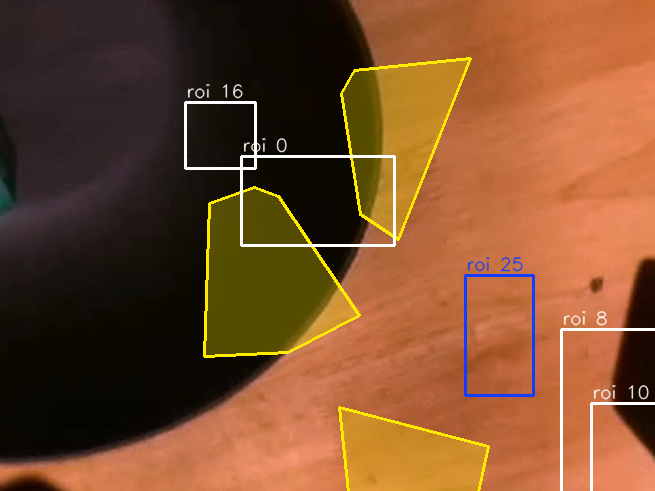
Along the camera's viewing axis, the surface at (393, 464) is 45.4 cm out.
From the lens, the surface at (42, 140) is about 35.4 cm away.
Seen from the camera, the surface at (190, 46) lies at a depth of 34.4 cm.
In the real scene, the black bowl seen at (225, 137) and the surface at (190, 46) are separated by 2.8 cm, point to point.
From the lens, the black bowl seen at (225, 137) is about 35.4 cm away.
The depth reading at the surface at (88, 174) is 36.2 cm.
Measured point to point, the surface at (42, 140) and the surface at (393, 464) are 18.1 cm apart.
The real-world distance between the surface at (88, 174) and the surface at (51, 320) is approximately 4.7 cm.
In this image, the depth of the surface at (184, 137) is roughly 35.8 cm.
